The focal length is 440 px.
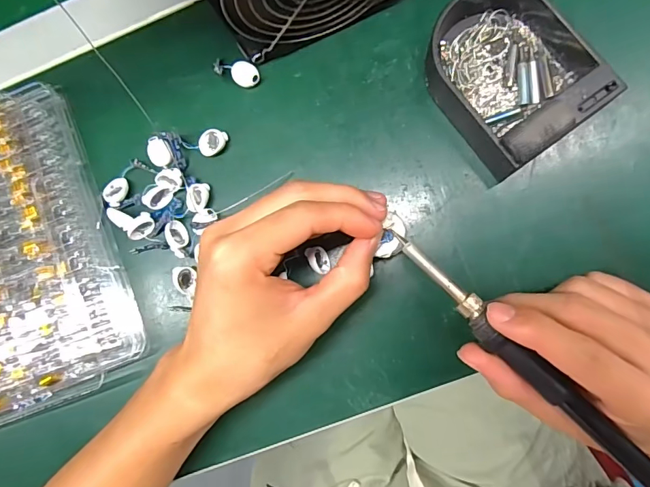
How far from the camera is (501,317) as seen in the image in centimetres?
21.8

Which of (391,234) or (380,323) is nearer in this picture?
(391,234)

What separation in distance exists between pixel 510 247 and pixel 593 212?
0.175 feet

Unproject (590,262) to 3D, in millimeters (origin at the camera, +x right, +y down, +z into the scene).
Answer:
(160, 12, 268)

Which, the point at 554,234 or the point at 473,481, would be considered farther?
the point at 473,481

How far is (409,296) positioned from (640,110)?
0.588ft

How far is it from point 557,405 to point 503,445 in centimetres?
19.3

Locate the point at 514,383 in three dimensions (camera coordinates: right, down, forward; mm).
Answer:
(98, 72, 231)

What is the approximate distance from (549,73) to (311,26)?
0.148 metres

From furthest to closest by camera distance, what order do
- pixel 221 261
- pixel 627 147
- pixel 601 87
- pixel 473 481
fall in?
pixel 473 481 → pixel 627 147 → pixel 601 87 → pixel 221 261

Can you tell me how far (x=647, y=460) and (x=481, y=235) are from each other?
13.7cm

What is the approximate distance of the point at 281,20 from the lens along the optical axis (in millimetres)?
256

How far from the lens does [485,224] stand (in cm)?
27.6

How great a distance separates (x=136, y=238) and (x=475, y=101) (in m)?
0.232

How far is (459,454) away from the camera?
40.9 centimetres

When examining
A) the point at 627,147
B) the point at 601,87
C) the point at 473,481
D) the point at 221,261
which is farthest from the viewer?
the point at 473,481

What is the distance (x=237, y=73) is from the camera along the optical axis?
0.955 feet

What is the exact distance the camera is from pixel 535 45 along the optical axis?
26.8 cm

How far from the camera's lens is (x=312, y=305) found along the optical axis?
228 millimetres

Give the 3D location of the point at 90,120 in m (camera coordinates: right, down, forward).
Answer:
(-0.163, -0.086, 0.308)

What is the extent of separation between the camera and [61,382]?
0.920 ft

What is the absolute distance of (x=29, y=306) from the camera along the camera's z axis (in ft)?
0.920

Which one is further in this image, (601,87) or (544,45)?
(544,45)
